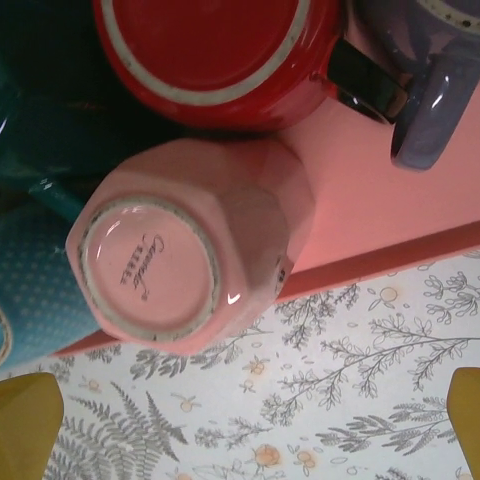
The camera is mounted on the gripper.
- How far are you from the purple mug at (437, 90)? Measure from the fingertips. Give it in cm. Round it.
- ~11cm.
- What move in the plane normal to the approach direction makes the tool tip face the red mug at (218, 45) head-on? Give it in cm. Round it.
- Left by 1cm; up by 8cm.
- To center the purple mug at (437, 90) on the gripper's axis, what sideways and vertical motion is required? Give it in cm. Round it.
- Right by 6cm; up by 6cm.
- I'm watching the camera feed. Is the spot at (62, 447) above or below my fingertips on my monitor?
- Below.
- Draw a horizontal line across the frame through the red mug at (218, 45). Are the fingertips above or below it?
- Below.
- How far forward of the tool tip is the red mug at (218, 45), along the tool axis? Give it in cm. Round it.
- ~7cm.
